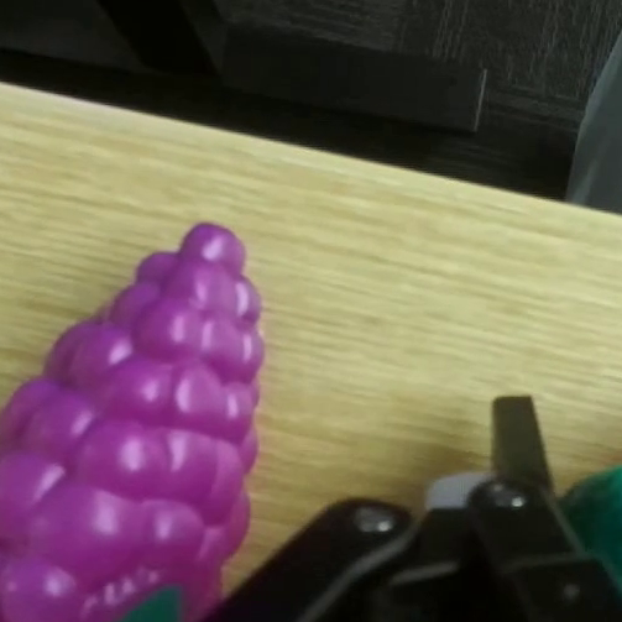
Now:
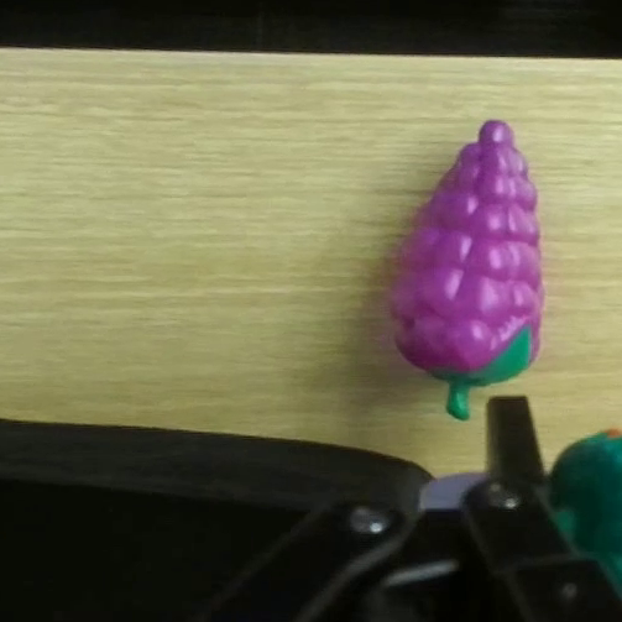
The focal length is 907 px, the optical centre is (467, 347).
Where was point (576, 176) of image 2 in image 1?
[348, 338]
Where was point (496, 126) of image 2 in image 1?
[215, 234]
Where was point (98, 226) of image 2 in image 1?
out of view
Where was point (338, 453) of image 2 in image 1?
out of view
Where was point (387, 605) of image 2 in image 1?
on the gripper
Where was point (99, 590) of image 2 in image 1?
out of view
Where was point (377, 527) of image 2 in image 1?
on the gripper
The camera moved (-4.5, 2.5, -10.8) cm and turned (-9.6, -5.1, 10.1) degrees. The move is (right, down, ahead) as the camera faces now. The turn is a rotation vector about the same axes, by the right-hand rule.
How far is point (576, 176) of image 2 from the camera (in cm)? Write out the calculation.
Match in image 1: (348, 338)
Lens distortion: small
With the camera's turn undone = (348, 338) rotated by (9.6, 5.1, -10.1) degrees = (415, 200)
Shift in x = 415 - 576 = -161 px
Pixels from centre = 415 - 467 = -52 px
Depth = (focal length · move right - pixels from centre · move ahead) / shift = (907 · (-4.5) - (-52) · (-10.8)) / (-161) = (-4081.5 - 561.6) / (-161) = -4643.1 / (-161) = 28.8 cm
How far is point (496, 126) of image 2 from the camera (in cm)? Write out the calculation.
Match in image 1: (215, 234)
Lens distortion: small
With the camera's turn undone = (215, 234) rotated by (9.6, 5.1, -10.1) degrees = (264, 120)
Shift in x = 264 - 496 = -232 px
Pixels from centre = 264 - 467 = -203 px
Depth = (focal length · move right - pixels from centre · move ahead) / shift = (907 · (-4.5) - (-203) · (-10.8)) / (-232) = (-4081.5 - 2192.4) / (-232) = -6273.9 / (-232) = 27.0 cm
